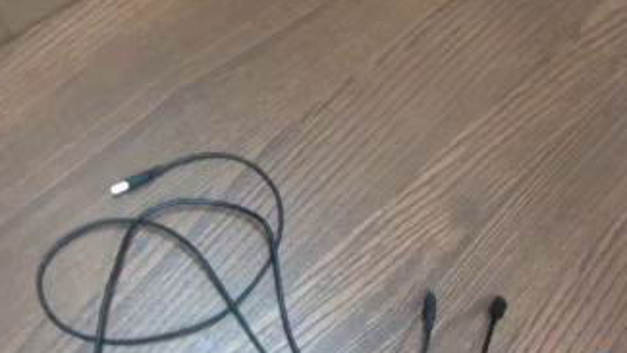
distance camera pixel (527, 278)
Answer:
About 23.3 inches.
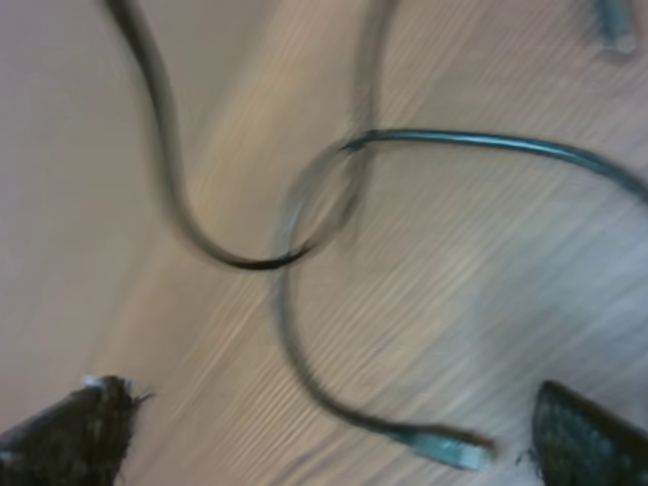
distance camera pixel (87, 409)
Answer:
About 3.1 inches.
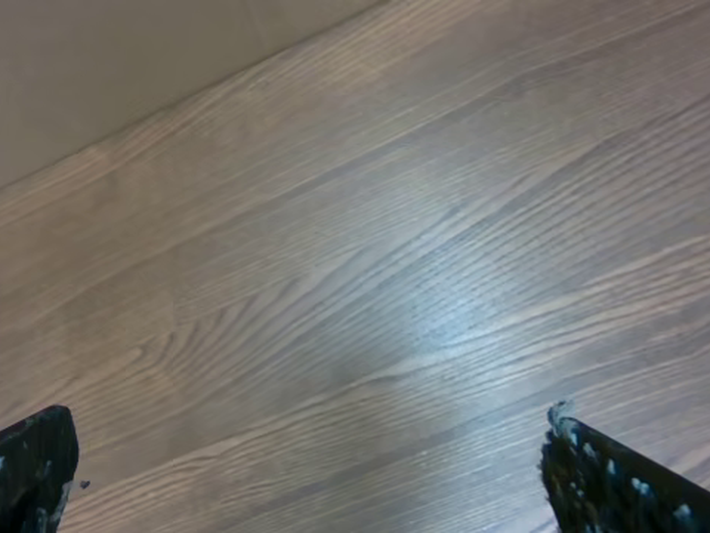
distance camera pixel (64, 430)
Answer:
About 3.4 inches.
